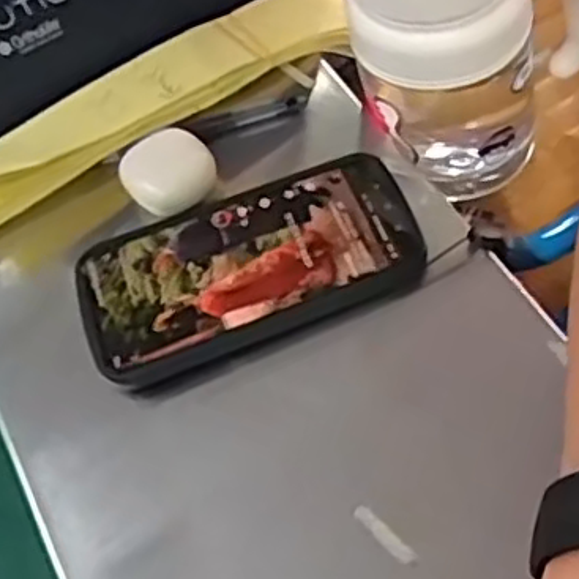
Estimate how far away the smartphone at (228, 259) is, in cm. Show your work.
Edges: (86, 339), (412, 210)
Real size across the view ≈ 17.6 cm
Size in pixels = √((412 - 86)² + (339 - 210)²) = 351 px
Focal length ≈ 880 px
Depth = focal length × real size / size in pixels = 880 × 17.6 / 351 = 44.1 cm
